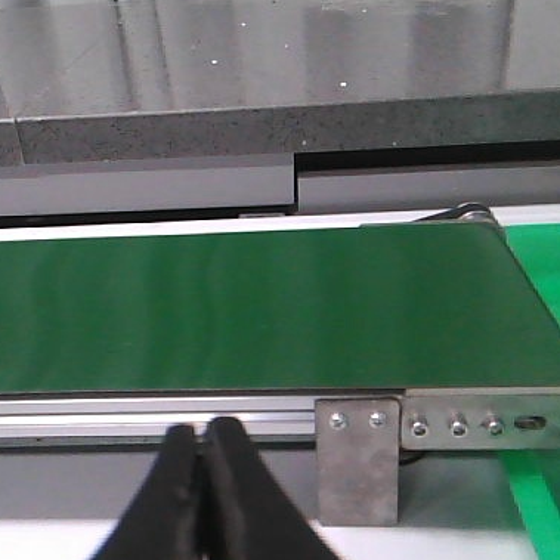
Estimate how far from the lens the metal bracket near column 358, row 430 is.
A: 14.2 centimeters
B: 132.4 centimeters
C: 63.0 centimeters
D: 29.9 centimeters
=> D
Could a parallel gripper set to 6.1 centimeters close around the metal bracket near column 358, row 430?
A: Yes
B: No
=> A
